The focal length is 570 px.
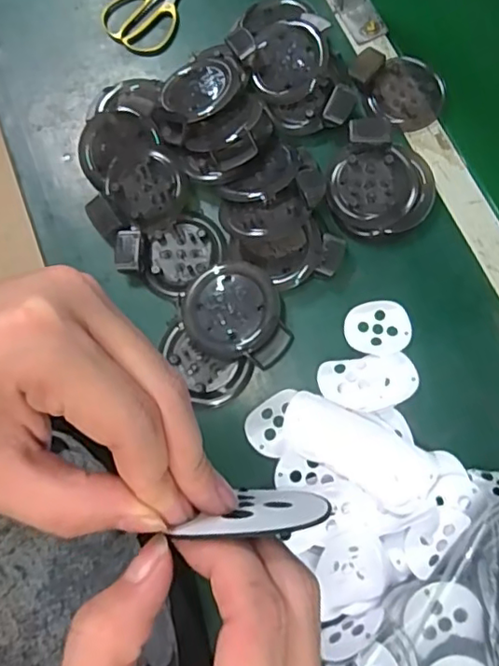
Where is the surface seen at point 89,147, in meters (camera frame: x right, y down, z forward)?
(-0.166, -0.194, 0.591)

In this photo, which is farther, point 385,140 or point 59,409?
point 385,140

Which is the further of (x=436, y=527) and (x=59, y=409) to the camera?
(x=436, y=527)

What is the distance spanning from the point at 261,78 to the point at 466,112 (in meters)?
0.447

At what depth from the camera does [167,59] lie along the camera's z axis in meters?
0.627

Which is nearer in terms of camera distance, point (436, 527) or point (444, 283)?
point (436, 527)

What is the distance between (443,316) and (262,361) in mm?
179

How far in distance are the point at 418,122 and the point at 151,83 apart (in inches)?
11.58

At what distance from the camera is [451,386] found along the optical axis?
20.85 inches

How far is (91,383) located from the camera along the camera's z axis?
169 millimetres

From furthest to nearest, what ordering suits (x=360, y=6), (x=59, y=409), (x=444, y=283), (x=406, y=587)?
(x=360, y=6)
(x=444, y=283)
(x=406, y=587)
(x=59, y=409)

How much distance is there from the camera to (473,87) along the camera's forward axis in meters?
0.825

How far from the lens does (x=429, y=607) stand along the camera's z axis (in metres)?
0.455

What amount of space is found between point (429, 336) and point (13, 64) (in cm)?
55.7

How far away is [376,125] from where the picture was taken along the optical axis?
0.533m

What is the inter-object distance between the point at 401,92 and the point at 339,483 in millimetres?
408

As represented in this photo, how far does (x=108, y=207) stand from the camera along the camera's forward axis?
592 millimetres

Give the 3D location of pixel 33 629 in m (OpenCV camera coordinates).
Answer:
(-0.084, 0.114, 0.255)

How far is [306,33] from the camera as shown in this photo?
554 mm

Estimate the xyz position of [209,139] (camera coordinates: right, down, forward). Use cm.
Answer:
(-4.0, -19.6, 56.2)

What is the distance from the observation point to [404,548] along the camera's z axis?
0.495 metres

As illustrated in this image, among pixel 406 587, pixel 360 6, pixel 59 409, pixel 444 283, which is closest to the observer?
pixel 59 409

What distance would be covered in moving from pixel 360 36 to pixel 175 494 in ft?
1.928
